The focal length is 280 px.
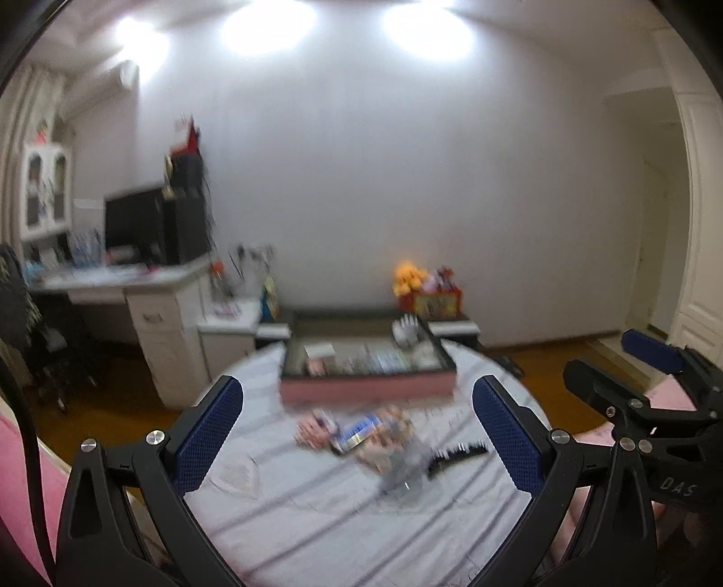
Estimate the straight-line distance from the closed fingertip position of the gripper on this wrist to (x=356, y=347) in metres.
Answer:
0.432

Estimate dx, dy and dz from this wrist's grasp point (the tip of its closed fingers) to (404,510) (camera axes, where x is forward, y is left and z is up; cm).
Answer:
(9.2, -5.1, -18.6)

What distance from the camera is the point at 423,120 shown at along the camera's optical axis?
132.0 cm

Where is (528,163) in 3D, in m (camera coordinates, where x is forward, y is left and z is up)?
(1.428, -1.151, 0.891)

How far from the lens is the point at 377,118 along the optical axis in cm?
130.2

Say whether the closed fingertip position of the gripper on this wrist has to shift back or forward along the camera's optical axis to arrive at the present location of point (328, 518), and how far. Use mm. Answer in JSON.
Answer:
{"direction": "forward", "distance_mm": 83}

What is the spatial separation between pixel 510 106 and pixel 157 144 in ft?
7.475

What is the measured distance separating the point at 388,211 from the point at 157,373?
58.72 inches

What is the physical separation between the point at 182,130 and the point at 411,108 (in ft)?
4.074

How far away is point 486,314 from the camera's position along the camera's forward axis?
1727mm

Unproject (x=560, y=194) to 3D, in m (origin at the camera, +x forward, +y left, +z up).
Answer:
(1.501, -1.481, 0.742)

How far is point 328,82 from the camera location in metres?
1.210

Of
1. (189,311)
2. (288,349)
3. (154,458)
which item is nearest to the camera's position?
(154,458)

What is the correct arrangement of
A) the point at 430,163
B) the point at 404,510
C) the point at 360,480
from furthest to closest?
the point at 430,163 > the point at 360,480 > the point at 404,510

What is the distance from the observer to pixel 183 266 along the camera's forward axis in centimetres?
114.7

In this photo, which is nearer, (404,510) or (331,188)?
(404,510)

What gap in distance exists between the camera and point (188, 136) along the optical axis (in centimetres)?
101.6

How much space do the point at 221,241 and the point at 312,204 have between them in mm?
561

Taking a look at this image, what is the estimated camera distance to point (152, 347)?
1.039 metres

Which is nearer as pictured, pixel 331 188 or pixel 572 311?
pixel 331 188

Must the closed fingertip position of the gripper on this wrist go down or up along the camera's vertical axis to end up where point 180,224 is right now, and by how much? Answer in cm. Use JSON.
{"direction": "up", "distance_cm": 37.8}

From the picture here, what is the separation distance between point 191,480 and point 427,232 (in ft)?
5.227

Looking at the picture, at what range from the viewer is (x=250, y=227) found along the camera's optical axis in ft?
4.684

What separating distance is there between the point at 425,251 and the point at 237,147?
1233 millimetres

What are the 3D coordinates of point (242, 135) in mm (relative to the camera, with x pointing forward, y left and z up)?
(1261, 624, 901)

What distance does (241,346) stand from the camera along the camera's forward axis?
122.7 centimetres

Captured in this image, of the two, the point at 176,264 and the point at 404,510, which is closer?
the point at 404,510
